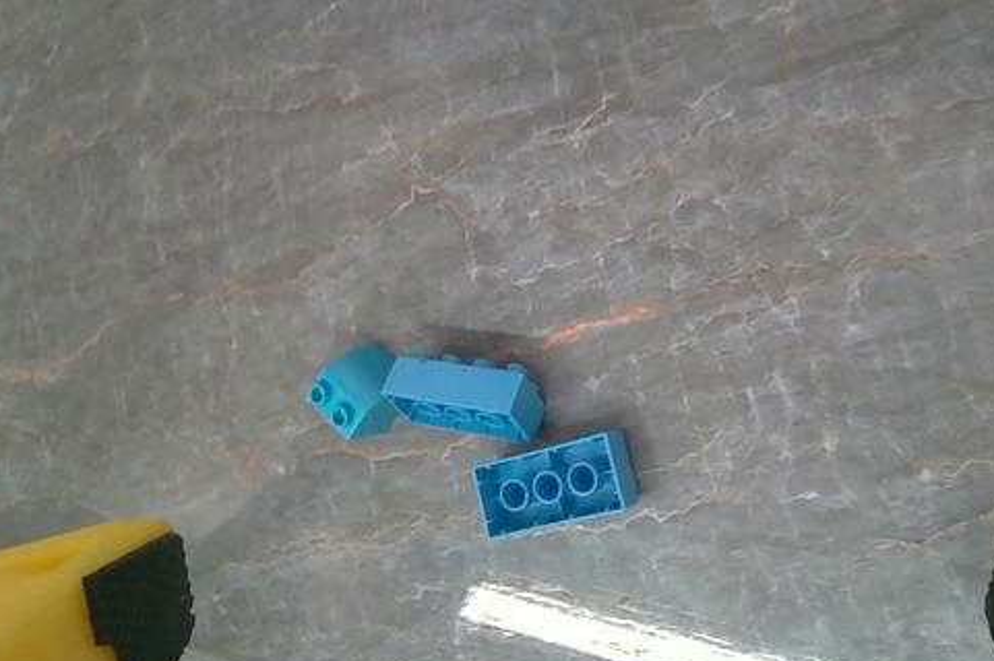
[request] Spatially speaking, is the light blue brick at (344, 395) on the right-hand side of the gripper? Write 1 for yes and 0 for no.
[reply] 0
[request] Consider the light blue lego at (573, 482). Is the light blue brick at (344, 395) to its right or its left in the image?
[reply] left
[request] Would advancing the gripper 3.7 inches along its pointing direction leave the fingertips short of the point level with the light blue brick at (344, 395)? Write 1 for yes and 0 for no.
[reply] 1
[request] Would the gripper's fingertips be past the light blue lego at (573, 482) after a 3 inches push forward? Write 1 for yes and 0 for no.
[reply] 0
